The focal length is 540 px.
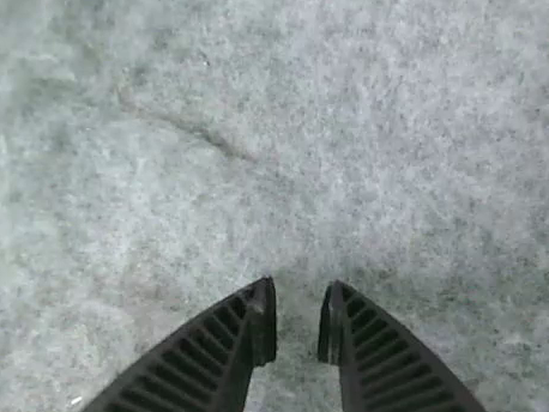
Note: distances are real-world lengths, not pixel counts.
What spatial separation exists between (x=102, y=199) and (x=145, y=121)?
0.071 feet

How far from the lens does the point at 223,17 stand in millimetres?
138

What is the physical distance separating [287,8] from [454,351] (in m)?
0.09

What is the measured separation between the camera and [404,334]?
0.10 metres

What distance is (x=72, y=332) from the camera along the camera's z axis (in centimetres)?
13.3

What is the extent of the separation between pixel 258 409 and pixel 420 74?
0.296 feet

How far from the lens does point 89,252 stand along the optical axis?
13.4 centimetres

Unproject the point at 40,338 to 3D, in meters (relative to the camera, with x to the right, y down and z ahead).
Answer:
(-0.056, 0.032, 0.134)

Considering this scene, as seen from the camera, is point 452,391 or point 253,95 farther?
point 253,95

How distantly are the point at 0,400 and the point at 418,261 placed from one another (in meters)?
0.10

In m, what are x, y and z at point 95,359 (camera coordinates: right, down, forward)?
(-0.043, 0.037, 0.132)

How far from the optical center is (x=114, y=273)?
13.4cm

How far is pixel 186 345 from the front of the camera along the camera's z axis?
10.1cm

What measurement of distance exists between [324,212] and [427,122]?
0.03 metres

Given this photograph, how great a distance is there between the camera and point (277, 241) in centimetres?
13.2

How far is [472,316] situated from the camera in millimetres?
128

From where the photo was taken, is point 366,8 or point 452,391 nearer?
point 452,391

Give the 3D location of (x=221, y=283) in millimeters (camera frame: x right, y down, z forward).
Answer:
(-13, 19, 132)

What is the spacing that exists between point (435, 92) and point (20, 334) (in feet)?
0.38

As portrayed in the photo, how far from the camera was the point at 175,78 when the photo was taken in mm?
137
